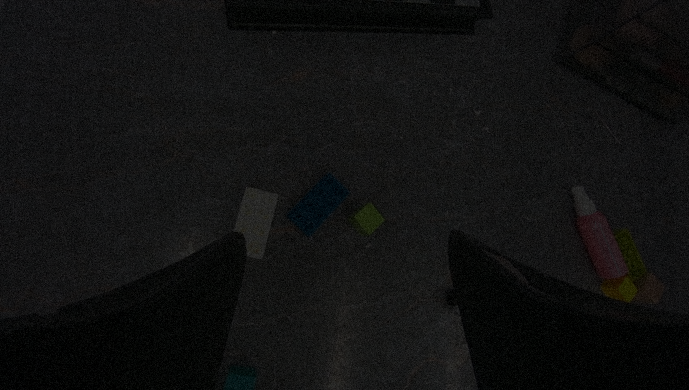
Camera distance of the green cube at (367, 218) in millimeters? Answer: 357mm
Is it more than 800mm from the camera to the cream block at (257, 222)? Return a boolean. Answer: false
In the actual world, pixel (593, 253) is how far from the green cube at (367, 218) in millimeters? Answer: 319mm
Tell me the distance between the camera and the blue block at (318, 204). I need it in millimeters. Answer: 360mm
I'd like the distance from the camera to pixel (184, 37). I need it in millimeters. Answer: 354mm
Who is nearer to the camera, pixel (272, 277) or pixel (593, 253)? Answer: pixel (272, 277)
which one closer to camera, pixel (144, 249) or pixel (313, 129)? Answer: pixel (144, 249)
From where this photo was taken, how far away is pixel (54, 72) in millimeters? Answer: 314mm
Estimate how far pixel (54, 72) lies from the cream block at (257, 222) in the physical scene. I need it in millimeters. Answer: 227mm
